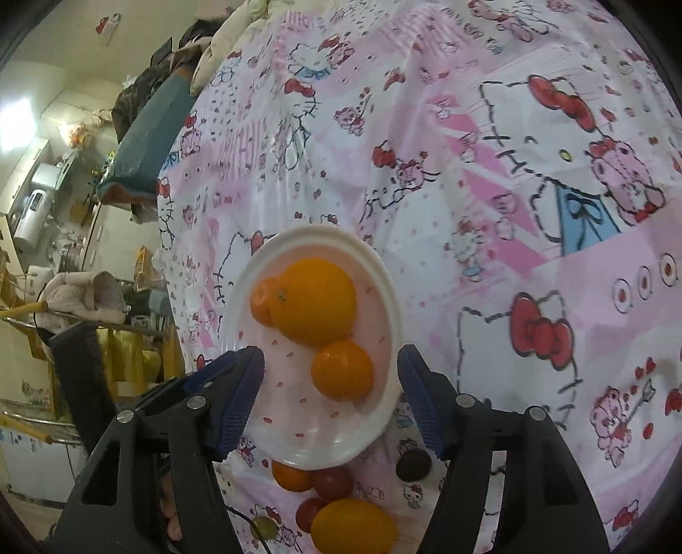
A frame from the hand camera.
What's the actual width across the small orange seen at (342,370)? 4.2 cm
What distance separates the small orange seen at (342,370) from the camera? 15.9 cm
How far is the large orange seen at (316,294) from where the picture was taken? 16.9 cm
